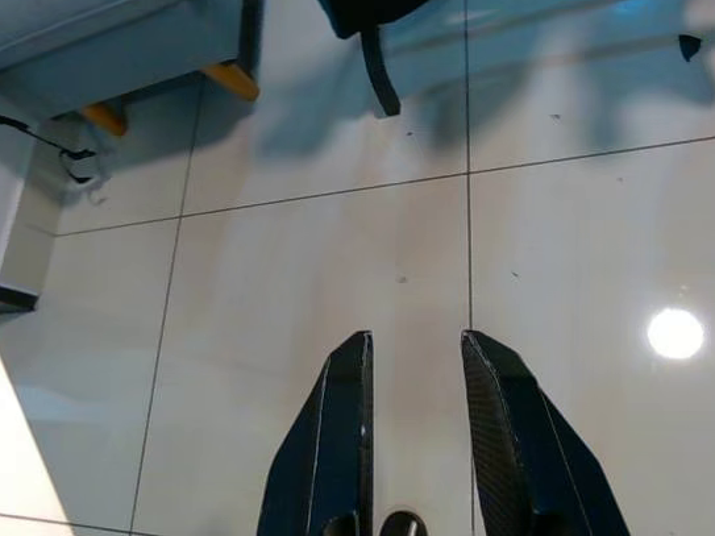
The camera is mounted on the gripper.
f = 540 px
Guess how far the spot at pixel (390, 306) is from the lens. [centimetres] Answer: 82.7cm
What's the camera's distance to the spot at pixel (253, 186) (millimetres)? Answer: 1009mm
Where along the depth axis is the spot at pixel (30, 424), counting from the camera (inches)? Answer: 41.0in
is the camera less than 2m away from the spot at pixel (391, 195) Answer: yes
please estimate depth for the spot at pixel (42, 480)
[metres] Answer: 0.987m
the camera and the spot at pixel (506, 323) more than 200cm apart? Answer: no
